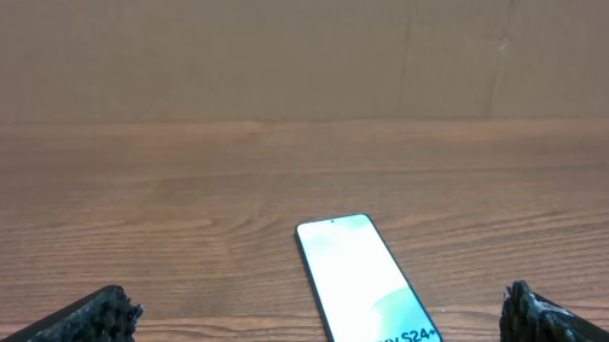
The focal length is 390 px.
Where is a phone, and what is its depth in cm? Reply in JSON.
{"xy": [384, 336], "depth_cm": 27.1}
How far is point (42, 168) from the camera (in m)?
0.485
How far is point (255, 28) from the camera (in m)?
0.554
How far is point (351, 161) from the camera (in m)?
0.507
